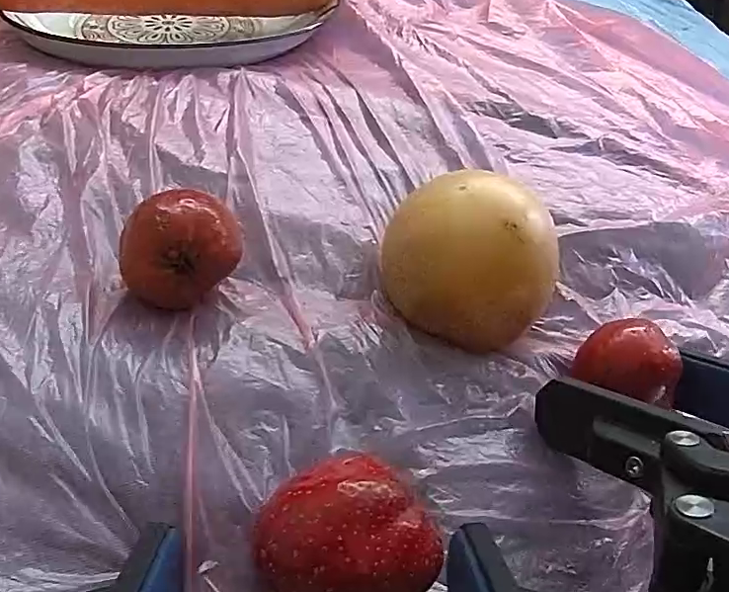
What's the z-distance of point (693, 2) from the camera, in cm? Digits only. 139.3
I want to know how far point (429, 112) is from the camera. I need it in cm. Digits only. 24.3
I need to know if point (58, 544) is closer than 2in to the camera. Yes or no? no
